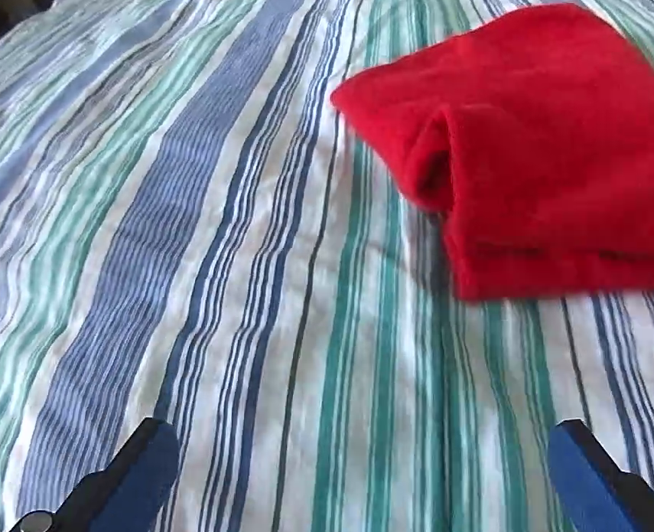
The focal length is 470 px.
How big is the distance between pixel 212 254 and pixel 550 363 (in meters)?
0.17

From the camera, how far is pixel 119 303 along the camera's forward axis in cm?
23.4

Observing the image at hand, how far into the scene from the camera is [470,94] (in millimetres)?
243

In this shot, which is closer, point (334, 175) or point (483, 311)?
point (483, 311)

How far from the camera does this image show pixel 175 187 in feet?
0.94

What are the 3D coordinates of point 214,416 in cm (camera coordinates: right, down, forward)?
(-4.7, 6.2, 18.6)

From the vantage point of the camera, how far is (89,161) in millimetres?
332

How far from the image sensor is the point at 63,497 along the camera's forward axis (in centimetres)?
16.8

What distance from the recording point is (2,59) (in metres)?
0.71

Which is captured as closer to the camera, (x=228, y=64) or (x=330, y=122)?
(x=330, y=122)

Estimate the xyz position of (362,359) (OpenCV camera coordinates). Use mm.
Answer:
(14, 39, 193)

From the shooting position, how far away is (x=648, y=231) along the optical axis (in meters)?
0.19

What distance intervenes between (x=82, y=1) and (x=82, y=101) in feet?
2.47

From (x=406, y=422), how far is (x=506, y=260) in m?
0.09

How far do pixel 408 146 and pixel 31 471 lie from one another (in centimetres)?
24.1

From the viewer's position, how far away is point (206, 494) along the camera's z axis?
16.4cm

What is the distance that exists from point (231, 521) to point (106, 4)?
0.98 metres

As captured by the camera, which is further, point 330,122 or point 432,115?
point 330,122

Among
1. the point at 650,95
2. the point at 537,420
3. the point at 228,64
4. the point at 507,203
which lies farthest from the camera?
the point at 228,64

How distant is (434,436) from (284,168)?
182 mm

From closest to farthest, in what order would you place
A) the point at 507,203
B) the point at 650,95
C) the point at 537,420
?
the point at 537,420, the point at 507,203, the point at 650,95

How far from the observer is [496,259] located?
0.20 meters

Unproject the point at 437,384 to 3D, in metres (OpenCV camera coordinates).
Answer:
(0.044, 0.047, 0.180)
